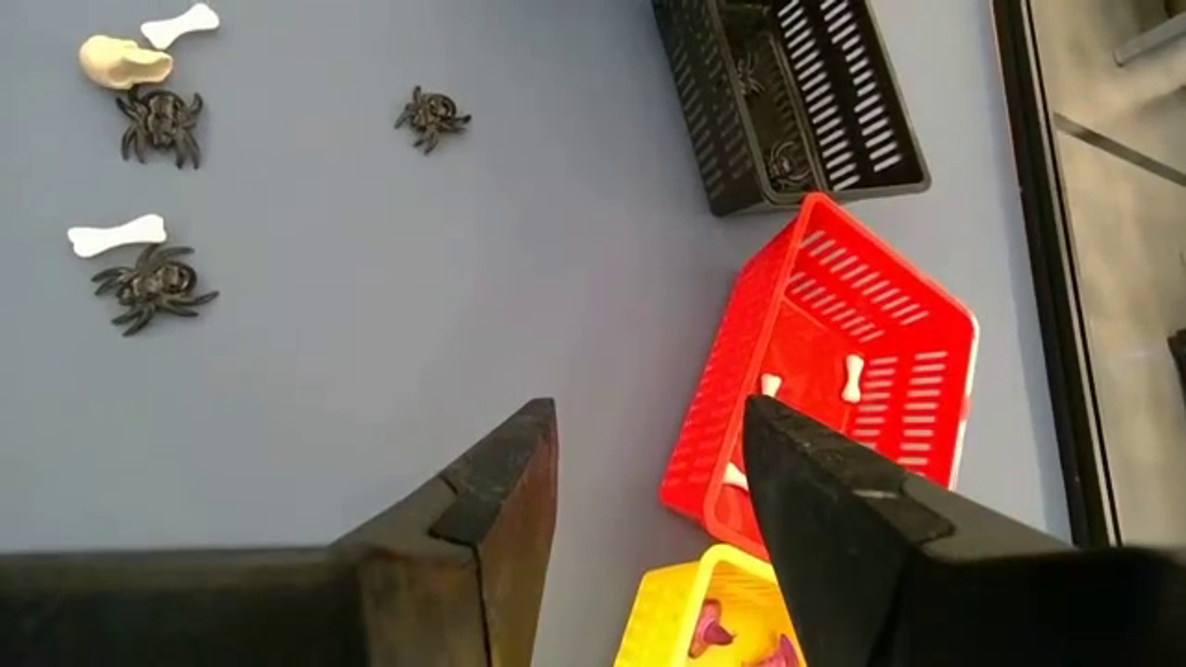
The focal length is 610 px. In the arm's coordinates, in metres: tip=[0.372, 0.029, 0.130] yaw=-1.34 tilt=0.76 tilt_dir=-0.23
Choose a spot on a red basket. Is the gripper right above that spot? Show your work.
Red basket: at (836, 371)
Where the gripper would land: (479, 478)
Offset right in the picture ≈ 0.184 m
Offset up in the picture ≈ 0.059 m
Picture right, in the arm's axes = (cos(yaw), sin(yaw)) = (cos(-1.34), sin(-1.34)) = (0.229, -0.973)
Picture up, in the arm's axes = (-sin(yaw), cos(yaw)) = (0.973, 0.229)
Move = offset right × picture right + offset up × picture up = 0.184 × (0.229, -0.973) + 0.059 × (0.973, 0.229) = (0.100, -0.166) m
Goal = tip + move = (0.372, 0.029) + (0.100, -0.166) = (0.472, -0.137) m
Distance to move = √(0.100² + (-0.166)²) = 0.194 m
Lined up (within 0.02 m)? 0.194 ≥ 0.02, so no
